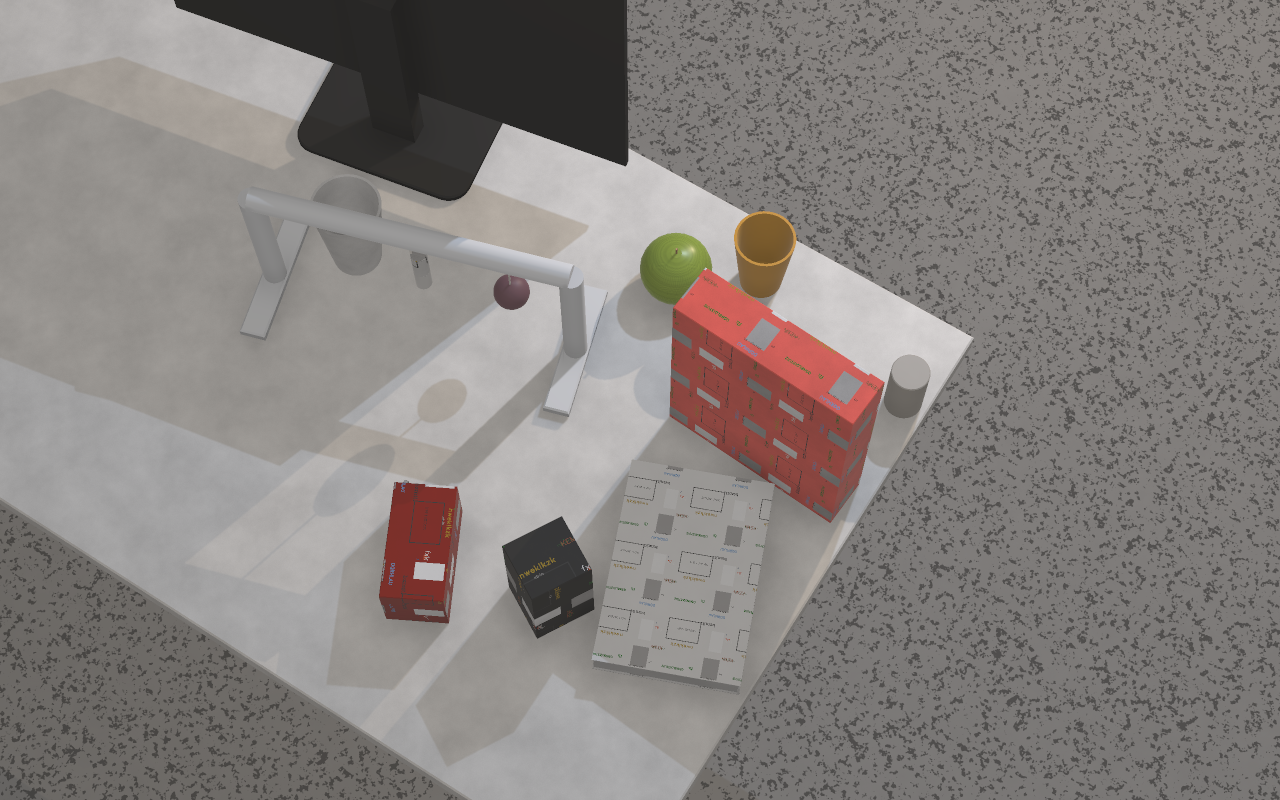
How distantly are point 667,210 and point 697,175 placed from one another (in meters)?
0.846

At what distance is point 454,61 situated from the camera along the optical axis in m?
2.348

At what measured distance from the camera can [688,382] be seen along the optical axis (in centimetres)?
225.0

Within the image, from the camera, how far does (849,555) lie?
3051mm

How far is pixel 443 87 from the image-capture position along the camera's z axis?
2410 millimetres

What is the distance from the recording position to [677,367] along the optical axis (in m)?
2.236

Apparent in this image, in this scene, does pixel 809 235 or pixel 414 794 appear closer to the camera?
pixel 414 794

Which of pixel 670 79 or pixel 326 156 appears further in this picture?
pixel 670 79

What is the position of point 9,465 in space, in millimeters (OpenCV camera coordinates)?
(-697, 72, 2342)

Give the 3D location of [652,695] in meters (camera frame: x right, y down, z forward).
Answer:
(0.013, 0.312, 2.235)

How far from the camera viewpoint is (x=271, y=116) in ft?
8.285

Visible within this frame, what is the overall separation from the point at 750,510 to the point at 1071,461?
0.972 m

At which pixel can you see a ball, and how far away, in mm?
[511,292], 2284 mm

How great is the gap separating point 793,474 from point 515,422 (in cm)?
32.2

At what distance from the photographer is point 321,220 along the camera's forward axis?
7.374ft

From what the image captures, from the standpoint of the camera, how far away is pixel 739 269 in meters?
2.388

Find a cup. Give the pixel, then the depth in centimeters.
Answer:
[358,200], 232.9 centimeters

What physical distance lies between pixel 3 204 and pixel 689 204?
0.801 metres

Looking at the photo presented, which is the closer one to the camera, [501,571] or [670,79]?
[501,571]
